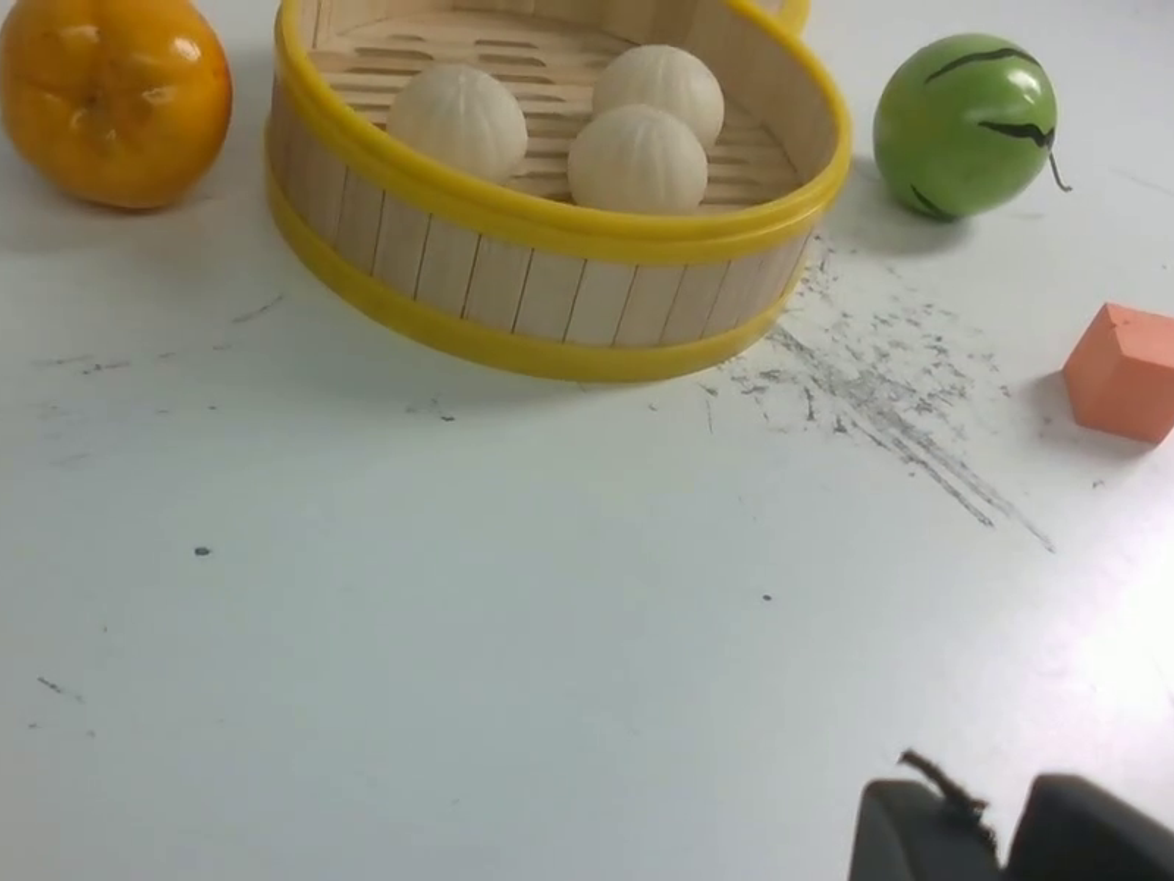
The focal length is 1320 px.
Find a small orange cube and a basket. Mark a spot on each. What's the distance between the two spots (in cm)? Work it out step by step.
Small orange cube: at (1135, 364), depth ≈ 49.5 cm
Basket: at (548, 288), depth ≈ 45.1 cm
Gap across the image ≈ 22.1 cm
Depth gap = 49.5 − 45.1 = 4.4 cm
Distance = √(gap across the image² + depth gap²) = √(22.1² + 4.4²) = 22.5 cm
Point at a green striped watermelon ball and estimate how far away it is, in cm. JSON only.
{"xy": [964, 107], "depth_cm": 55.0}
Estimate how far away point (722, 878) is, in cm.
34.9
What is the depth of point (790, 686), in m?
0.399
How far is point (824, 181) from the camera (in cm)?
47.7
